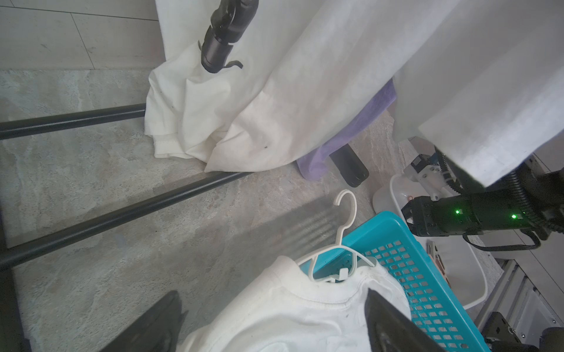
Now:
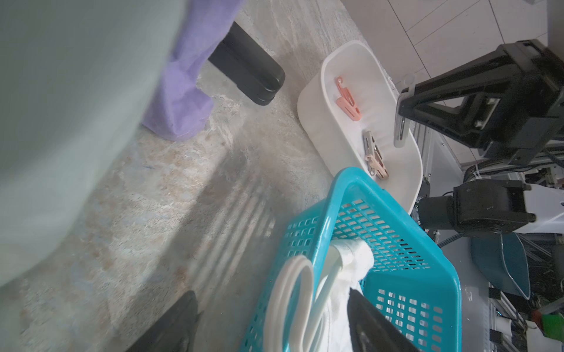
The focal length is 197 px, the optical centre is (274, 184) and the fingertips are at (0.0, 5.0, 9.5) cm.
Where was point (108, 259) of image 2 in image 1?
[262, 203]
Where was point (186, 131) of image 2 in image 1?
[311, 177]
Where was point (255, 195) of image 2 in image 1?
[330, 224]
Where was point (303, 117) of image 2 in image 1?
[375, 203]
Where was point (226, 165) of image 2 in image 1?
[321, 200]
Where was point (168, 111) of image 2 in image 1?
[310, 165]
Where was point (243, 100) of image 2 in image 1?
[341, 179]
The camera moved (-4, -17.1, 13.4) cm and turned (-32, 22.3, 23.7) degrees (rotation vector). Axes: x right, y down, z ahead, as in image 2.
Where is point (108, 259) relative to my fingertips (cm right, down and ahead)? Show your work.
Same point in image 1: (262, 203)
Lens distortion: small
Corrected for the turn = (262, 203) rotated by (32, -22.3, -23.7) degrees = (158, 107)
Disparity in y = 107 − 259 = -152 px
Pixels from centre = 107 − 184 = -77 px
Depth = (focal length × move down − pixels from centre × move ahead) / disparity = (197 × (-17.1) − (-77) × 13.4) / (-152) = (-3368.7 − (-1031.8)) / (-152) = -2336.9 / (-152) = 15.4 cm
Right of the camera ≈ -12.9 cm
Down from the camera ≈ 5.5 cm
Offset = (right, down, depth) − fingertips = (-12.9, 5.5, 15.4) − (0.0, 5.0, 9.5) = (-12.9, 0.5, 5.9) cm
Between the fingers? no
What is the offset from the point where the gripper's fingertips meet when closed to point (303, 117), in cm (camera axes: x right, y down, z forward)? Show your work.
Same point in image 1: (375, 203)
Lens distortion: small, but non-square pixels can throw off triangulation
Estimated depth ≈ 28.0 cm
Right of the camera ≈ 4.2 cm
Down from the camera ≈ -8.9 cm
Offset = (right, down, depth) − fingertips = (4.2, -8.9, 28.0) − (0.0, 5.0, 9.5) = (4.2, -13.9, 18.5) cm
Between the fingers? no
